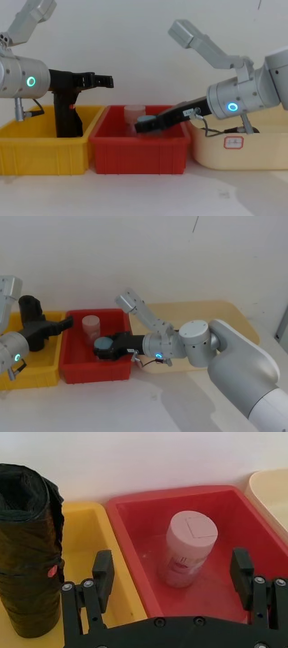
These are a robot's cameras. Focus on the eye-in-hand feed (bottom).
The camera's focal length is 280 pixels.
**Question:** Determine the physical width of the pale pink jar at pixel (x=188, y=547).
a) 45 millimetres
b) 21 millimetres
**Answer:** a) 45 millimetres

